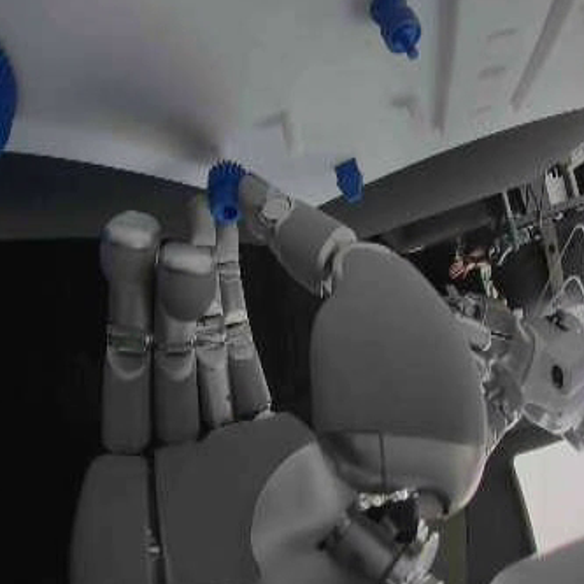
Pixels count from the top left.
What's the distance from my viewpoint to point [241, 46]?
6.4 cm
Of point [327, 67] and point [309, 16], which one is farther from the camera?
Point [327, 67]
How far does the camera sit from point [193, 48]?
5.8 cm
